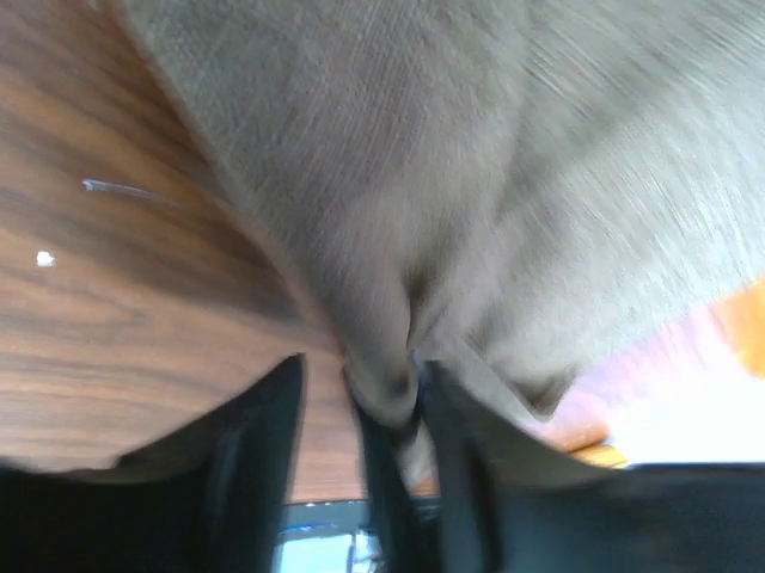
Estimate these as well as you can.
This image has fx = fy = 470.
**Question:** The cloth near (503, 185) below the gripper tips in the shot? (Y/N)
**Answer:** N

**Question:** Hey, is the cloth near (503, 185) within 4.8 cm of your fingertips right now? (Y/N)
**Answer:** N

